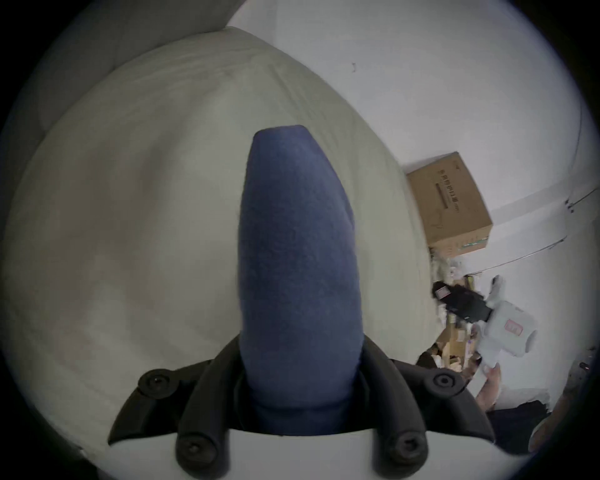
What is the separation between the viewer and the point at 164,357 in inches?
3.81

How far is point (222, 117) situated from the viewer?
196mm

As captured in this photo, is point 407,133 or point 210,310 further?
point 407,133

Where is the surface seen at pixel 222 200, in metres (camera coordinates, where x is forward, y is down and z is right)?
(0.171, -0.042, -0.082)

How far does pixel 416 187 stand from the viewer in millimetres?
1109

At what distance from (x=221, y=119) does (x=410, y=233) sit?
75.2 centimetres

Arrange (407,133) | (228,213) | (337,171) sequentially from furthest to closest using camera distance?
(407,133)
(337,171)
(228,213)

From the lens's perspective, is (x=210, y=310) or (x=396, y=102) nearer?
(x=210, y=310)

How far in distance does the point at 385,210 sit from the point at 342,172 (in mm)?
213

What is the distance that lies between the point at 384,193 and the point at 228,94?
51.8 cm

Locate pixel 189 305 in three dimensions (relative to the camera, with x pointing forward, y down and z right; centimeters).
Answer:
(12.7, 5.5, -9.5)

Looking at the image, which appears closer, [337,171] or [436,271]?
[337,171]

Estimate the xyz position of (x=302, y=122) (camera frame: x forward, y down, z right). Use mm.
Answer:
(324, -252, 5)

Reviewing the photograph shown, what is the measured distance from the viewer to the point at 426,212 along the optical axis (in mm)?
1017

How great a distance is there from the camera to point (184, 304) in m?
0.124

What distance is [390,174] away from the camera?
2.346 ft

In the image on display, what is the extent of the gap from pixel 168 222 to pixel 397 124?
1167 millimetres

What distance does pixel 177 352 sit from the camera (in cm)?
10.6

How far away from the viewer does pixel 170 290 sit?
4.70 inches

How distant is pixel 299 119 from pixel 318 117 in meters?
0.105

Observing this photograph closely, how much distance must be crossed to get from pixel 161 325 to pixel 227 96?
32.0 cm

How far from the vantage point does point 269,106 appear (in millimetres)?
271

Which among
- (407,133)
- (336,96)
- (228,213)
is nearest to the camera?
(228,213)
